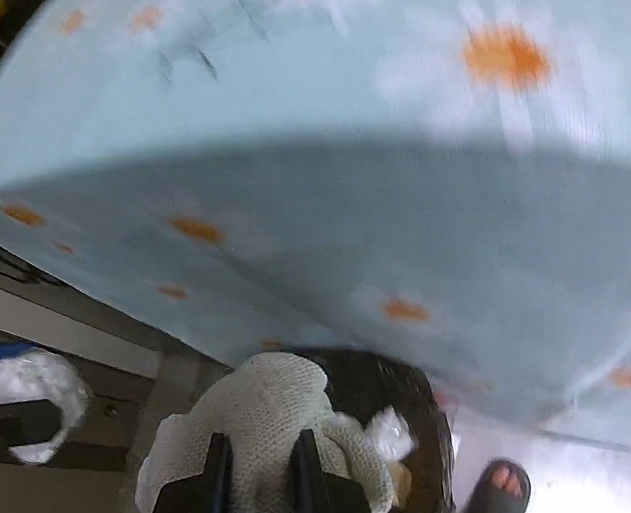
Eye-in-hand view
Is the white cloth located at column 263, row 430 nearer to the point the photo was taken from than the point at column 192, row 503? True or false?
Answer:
False
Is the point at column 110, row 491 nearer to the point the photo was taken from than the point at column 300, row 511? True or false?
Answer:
False
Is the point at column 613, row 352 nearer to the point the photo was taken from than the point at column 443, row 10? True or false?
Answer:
False
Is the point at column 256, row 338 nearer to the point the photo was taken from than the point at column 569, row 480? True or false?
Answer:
True
